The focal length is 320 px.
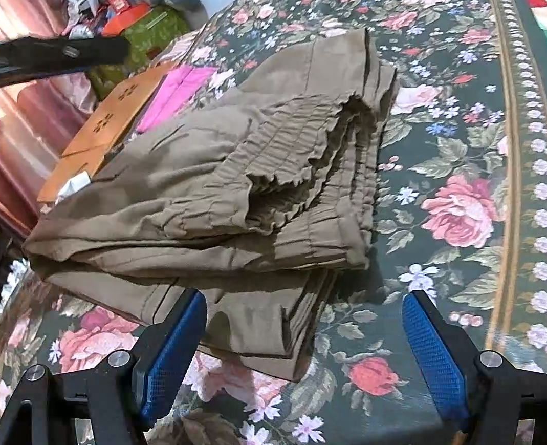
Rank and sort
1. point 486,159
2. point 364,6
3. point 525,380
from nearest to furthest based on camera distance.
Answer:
point 525,380 < point 486,159 < point 364,6

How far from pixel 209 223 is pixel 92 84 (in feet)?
6.712

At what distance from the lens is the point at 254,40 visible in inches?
23.91

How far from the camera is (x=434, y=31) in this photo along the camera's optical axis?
1.093ft

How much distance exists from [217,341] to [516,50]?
0.366 metres

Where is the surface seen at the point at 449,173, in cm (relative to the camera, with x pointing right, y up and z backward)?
(11.6, 3.3, -18.6)

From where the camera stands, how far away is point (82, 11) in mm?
1370

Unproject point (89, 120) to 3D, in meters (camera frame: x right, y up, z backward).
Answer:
(-0.616, 0.329, -0.879)

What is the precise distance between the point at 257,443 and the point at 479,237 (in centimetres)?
14.6

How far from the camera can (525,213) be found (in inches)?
5.25

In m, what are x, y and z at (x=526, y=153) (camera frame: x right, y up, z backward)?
(0.161, 0.044, -0.151)

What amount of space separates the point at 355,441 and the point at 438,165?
0.181 metres

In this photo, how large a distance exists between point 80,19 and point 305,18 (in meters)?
1.760

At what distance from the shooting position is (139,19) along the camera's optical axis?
129.0cm

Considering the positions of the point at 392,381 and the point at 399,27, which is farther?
the point at 399,27

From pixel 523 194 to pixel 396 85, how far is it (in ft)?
0.657

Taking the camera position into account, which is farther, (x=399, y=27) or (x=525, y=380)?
(x=399, y=27)

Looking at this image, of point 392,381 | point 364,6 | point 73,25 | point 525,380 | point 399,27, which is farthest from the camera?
point 73,25

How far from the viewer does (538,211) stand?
12.9cm

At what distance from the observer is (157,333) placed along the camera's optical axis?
8.9 cm

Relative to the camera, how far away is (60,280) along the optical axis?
16.5cm

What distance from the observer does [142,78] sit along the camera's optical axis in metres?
0.872
